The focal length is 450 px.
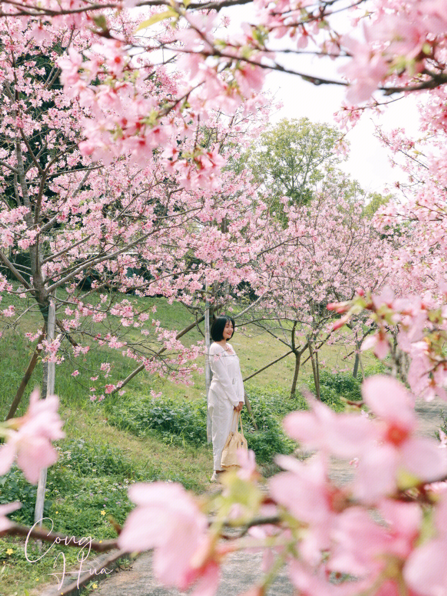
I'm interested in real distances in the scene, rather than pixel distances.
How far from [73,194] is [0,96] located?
2.49 metres

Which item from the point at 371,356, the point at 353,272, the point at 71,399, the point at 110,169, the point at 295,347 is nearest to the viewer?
the point at 110,169

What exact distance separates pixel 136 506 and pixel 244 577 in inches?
53.2

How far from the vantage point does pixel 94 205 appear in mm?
4902

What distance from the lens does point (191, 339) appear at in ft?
43.4

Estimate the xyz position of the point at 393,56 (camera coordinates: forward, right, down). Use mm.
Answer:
(947, 360, -512)

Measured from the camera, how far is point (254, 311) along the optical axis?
7715mm

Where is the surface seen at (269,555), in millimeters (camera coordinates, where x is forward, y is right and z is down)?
(581, 60, 335)

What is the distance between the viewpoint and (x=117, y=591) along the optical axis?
3123mm

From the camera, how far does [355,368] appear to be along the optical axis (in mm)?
12570

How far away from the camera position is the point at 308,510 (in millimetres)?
405

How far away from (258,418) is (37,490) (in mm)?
4080

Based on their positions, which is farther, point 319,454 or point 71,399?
point 71,399

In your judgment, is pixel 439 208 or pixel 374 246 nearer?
pixel 439 208

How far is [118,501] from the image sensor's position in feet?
14.3

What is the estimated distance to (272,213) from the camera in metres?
11.7

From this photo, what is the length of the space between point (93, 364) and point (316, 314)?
15.0 ft

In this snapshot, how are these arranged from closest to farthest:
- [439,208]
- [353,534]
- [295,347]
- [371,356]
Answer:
[353,534]
[439,208]
[295,347]
[371,356]

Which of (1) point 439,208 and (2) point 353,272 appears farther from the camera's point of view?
(2) point 353,272

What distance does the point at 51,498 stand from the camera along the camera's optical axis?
13.8ft

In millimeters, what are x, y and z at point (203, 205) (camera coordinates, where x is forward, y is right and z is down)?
(5379, -247, -1117)

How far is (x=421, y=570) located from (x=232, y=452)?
17.2ft

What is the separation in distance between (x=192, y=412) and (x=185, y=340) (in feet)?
19.1
